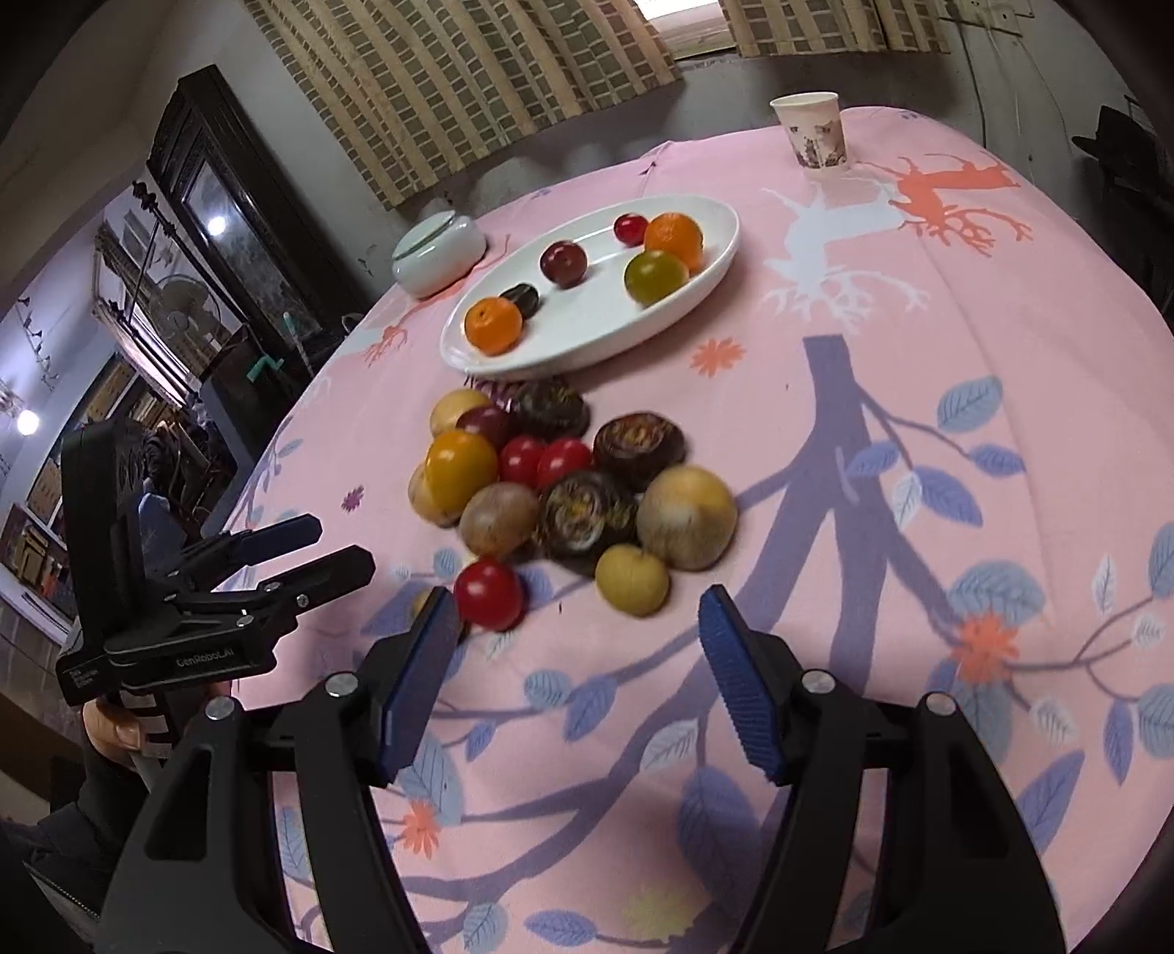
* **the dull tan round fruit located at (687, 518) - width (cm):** 3.8
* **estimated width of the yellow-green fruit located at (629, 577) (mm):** 30
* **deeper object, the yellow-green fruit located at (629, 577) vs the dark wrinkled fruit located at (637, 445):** dark wrinkled fruit
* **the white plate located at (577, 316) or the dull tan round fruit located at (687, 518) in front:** dull tan round fruit
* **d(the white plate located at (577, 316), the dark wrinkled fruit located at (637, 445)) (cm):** 17.1
